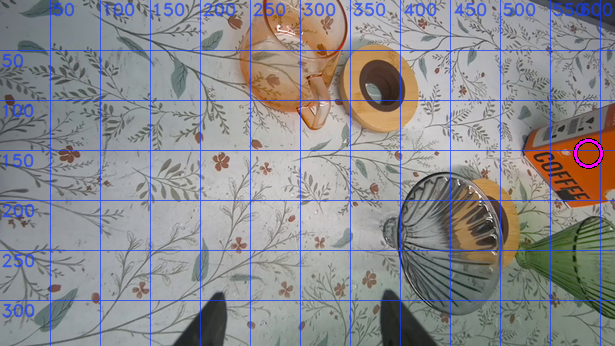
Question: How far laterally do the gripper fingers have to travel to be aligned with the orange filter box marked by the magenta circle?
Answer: 0.363 metres to the right

